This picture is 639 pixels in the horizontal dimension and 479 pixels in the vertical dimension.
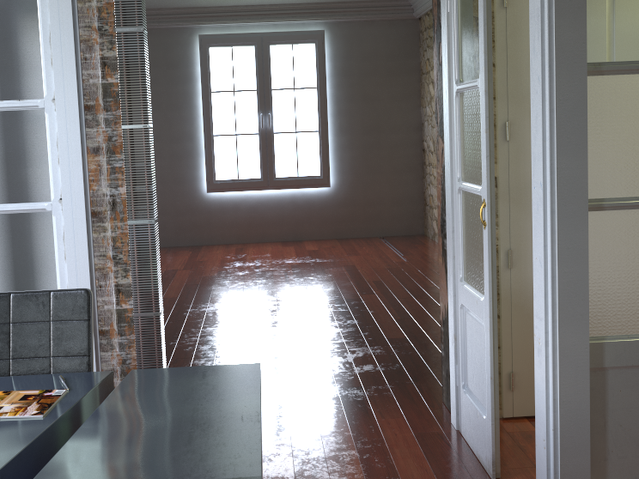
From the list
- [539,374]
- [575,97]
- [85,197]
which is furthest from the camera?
[85,197]

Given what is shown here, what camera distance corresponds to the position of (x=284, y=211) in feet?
32.2

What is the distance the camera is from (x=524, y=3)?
3.49 metres

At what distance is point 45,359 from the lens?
264 cm

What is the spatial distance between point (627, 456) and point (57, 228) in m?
2.33

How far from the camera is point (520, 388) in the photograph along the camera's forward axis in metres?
3.75

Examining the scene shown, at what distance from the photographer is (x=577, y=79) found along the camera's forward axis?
7.54ft

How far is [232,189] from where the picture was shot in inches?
379

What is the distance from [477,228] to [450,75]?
2.41ft

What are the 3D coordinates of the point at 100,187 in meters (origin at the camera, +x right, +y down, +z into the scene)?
(-0.92, -0.22, 3.15)

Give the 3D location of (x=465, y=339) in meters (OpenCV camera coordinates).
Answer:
(0.66, 0.45, 3.48)

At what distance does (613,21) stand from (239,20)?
24.7ft

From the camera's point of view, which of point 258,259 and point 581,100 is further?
point 258,259

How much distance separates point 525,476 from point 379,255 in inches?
214

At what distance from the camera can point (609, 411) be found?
8.46ft

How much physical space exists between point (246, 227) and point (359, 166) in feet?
5.48

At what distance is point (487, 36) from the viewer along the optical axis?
291 cm

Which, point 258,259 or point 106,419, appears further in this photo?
point 258,259

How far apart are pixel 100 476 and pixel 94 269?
5.09 ft

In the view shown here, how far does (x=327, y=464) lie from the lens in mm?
3342

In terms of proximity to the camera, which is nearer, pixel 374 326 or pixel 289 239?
pixel 374 326

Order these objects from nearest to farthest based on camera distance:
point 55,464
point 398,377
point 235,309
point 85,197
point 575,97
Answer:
point 55,464
point 575,97
point 85,197
point 398,377
point 235,309

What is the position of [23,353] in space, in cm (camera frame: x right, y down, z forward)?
(-103, 40, 264)
